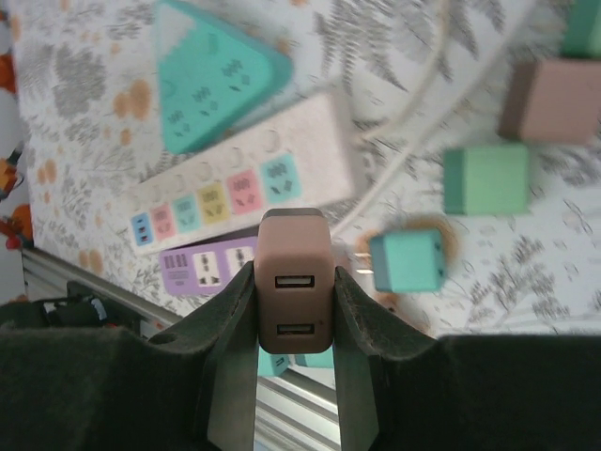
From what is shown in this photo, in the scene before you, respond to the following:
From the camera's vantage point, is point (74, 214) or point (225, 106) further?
point (74, 214)

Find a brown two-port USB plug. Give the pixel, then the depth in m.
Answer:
(293, 296), 0.117 m

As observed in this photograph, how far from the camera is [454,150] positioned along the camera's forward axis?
0.220 m

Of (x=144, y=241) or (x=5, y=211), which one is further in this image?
(x=5, y=211)

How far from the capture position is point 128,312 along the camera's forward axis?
511 mm

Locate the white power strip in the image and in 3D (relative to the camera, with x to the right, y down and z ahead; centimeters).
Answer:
(239,183), at (-5.4, -3.5, 31.8)

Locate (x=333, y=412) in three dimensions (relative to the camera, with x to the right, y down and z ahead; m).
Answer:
(0.029, 0.172, 0.336)

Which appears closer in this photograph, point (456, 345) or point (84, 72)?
point (456, 345)

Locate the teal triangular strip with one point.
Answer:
(211, 79)

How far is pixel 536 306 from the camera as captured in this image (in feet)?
0.752

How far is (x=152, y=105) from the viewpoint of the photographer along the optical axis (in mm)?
422

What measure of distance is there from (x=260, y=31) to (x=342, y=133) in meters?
0.137

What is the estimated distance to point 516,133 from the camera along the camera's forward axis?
0.661 feet

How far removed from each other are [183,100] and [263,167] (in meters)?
0.109

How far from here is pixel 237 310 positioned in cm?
9.4

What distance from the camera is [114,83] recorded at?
461mm

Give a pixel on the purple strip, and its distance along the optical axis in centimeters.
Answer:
[202,268], 36.4 centimeters

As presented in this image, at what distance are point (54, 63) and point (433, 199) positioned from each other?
58.4 centimetres

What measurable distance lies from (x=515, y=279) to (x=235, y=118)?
0.838 ft

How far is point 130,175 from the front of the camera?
46.9 cm

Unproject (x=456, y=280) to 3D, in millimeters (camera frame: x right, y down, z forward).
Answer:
(107, 39, 255)
